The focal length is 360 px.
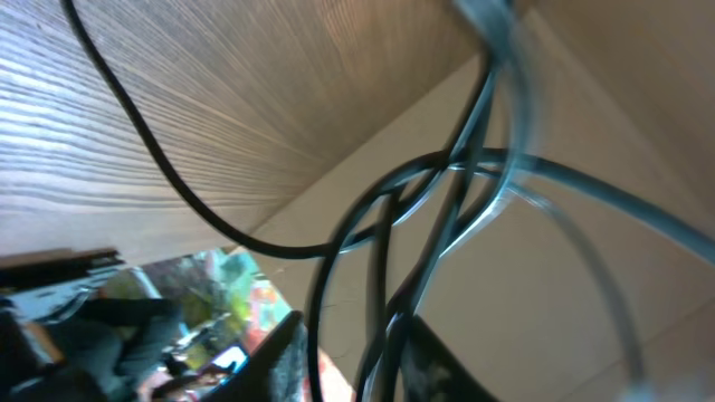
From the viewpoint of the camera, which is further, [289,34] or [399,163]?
[399,163]

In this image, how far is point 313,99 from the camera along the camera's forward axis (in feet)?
1.374

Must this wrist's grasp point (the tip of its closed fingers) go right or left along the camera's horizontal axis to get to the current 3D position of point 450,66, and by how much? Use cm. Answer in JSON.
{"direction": "right", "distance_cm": 17.4}

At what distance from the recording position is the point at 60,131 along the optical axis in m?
0.222

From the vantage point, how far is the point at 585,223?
0.690 meters

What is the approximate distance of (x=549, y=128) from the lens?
27.50 inches

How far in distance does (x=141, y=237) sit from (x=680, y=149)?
0.871m

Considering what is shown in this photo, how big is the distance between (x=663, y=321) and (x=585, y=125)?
1.291ft

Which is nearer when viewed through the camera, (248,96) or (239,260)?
(248,96)

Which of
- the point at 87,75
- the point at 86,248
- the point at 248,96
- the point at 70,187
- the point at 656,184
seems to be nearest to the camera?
the point at 87,75

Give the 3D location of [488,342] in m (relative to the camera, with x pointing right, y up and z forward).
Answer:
(0.261, -0.279, 0.719)

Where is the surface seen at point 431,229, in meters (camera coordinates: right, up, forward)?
(0.147, -0.054, 0.722)

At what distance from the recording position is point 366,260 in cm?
75.2

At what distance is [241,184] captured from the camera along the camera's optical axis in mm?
504

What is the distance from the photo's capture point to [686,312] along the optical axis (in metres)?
0.664

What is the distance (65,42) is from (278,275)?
2.165 feet

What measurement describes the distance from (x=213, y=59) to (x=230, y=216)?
0.369m

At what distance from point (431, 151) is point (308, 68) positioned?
42.6cm

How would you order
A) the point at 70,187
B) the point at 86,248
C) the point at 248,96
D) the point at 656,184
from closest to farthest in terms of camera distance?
the point at 70,187
the point at 248,96
the point at 86,248
the point at 656,184

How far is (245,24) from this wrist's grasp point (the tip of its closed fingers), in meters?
0.231

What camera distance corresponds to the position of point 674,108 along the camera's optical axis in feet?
1.941

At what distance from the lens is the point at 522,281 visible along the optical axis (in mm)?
707

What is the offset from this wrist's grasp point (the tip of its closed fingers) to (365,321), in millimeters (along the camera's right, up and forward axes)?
(17, -214, 661)

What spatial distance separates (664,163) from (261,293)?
84.39 inches

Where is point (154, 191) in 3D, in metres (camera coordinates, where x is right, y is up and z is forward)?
(-0.203, 0.011, 0.360)

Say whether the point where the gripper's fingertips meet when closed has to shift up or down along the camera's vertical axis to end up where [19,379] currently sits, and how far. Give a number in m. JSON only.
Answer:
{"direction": "down", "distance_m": 0.102}

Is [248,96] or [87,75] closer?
[87,75]
